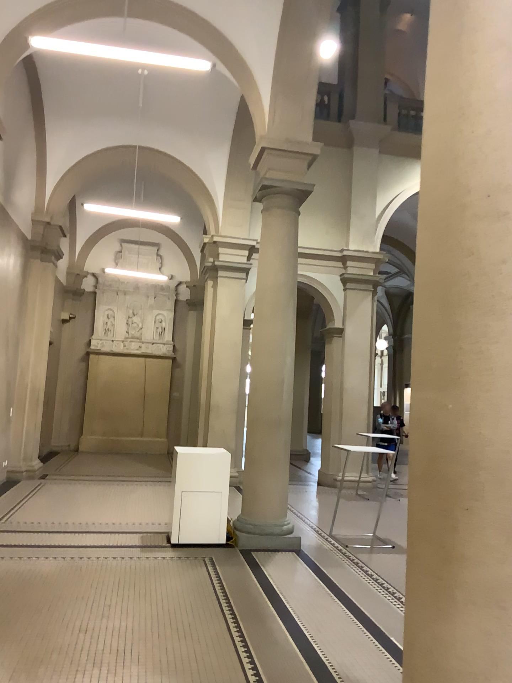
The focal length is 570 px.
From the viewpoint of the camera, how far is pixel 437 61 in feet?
8.85

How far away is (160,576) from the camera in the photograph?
15.7ft

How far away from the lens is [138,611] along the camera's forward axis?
13.5ft

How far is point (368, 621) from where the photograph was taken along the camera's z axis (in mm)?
4137

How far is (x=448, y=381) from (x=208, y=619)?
2717 millimetres

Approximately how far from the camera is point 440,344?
2.52m

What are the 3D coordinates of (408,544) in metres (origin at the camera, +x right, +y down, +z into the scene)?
(0.67, 0.92, 2.48)

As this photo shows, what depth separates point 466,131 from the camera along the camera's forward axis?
101 inches

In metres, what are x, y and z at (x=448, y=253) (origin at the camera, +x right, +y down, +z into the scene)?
(0.86, -0.36, 2.54)

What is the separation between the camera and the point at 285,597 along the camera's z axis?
450cm

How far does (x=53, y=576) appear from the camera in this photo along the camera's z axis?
4.58 metres

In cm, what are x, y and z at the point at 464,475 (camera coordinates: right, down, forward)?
(87, 59, 237)

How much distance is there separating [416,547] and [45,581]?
10.7 ft

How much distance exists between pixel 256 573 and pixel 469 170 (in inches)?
152

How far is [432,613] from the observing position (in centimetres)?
236
